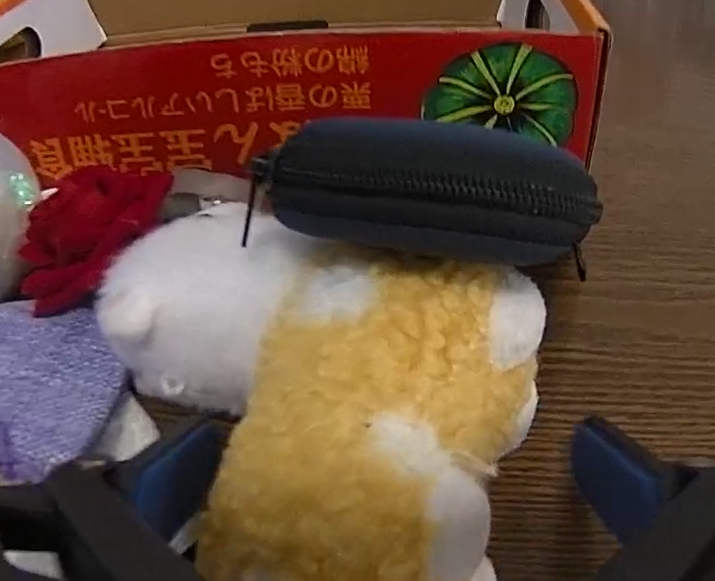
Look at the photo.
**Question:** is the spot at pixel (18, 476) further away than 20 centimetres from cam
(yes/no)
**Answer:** No

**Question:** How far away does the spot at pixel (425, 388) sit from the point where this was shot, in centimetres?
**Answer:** Approximately 12.5 centimetres

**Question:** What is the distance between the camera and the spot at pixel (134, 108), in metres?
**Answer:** Approximately 0.247 metres

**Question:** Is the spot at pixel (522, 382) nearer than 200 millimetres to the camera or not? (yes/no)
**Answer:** Yes

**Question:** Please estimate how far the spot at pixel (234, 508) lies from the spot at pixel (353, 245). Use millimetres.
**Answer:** Approximately 65 millimetres

